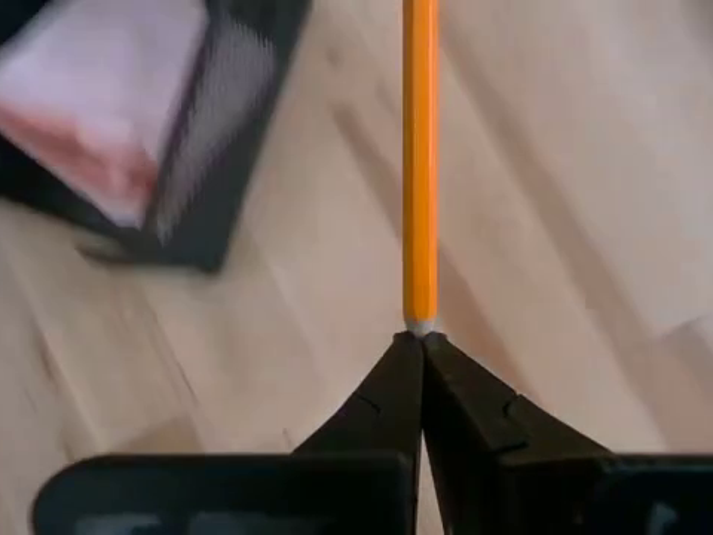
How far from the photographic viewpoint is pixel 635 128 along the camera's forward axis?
147 mm

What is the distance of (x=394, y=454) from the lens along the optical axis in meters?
0.036

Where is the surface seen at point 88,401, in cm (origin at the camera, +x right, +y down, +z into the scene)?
(-9.7, 4.9, 17.9)

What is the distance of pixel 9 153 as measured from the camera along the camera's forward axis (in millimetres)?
181

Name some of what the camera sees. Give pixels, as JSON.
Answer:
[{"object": "pencil", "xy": [419, 164]}]

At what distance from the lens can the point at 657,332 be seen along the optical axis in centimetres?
14.6

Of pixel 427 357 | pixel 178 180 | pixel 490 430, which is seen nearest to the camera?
pixel 490 430

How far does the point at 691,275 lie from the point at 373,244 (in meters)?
0.101

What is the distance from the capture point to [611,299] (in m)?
0.149

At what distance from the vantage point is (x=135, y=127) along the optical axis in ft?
0.562

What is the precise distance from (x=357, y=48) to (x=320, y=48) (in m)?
0.013

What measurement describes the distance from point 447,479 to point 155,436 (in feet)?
0.429

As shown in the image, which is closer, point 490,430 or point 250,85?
point 490,430

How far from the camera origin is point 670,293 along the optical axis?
146mm

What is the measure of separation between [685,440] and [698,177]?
83 millimetres

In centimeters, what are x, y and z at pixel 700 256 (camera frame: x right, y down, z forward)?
(10.7, -0.3, 14.4)

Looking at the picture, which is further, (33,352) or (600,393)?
(33,352)

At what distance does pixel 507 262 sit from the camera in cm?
15.4
